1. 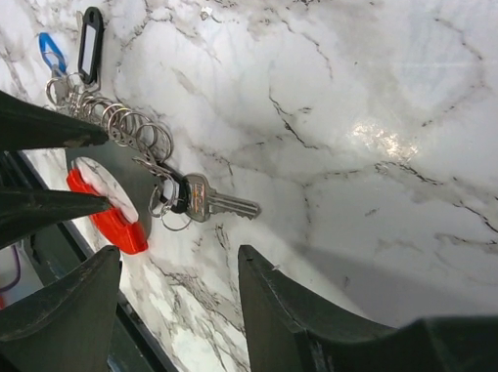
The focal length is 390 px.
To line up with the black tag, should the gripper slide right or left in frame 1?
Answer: left
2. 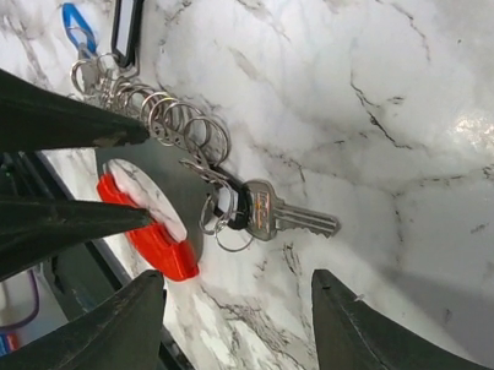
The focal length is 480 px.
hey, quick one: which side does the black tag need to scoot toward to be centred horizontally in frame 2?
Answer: right
